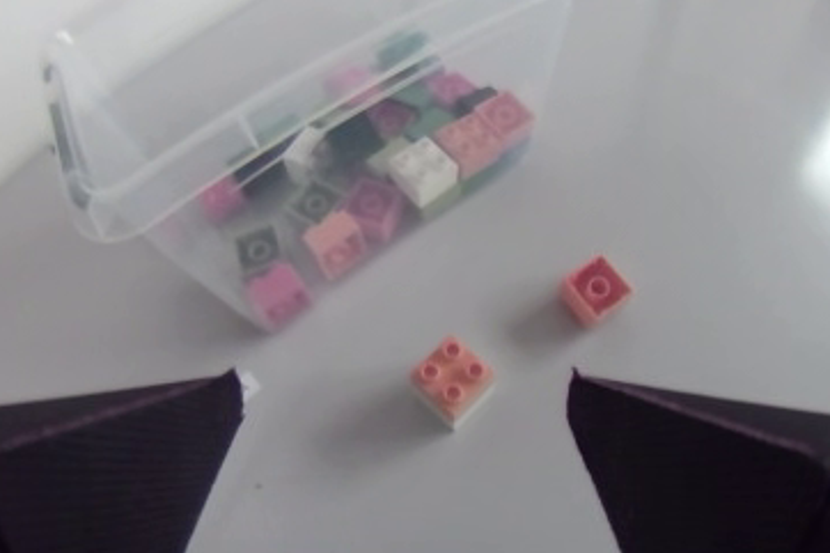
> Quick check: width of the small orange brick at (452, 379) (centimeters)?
3.4
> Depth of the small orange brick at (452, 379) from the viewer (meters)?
0.254
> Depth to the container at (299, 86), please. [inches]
7.0
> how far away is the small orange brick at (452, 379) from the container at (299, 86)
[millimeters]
158
